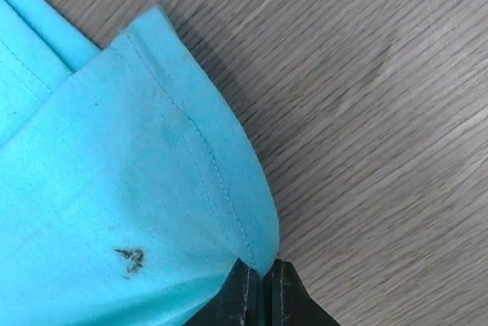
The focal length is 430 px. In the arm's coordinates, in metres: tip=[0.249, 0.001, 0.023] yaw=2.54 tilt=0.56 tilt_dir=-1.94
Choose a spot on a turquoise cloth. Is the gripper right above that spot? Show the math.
Turquoise cloth: pixel (95, 195)
Spot straight below the gripper: (268, 270)
Gap right in the image ≈ -0.061 m
Gap up in the image ≈ 0.024 m
Image right, in the arm's axes = (cos(yaw), sin(yaw)) = (cos(2.54), sin(2.54)) = (-0.824, 0.566)
Image up, in the arm's axes = (-sin(yaw), cos(yaw)) = (-0.566, -0.824)
Move = gap right * image right + gap up * image up = -0.061 * (-0.824, 0.566) + 0.024 * (-0.566, -0.824) = (0.037, -0.054) m
Goal = tip + move = (0.249, 0.001) + (0.037, -0.054) = (0.286, -0.053) m
Length of the move = sqrt(0.037^2 + (-0.054)^2) = 0.065 m
Lined up (within 0.02 m)? 0.065 >= 0.02, so no
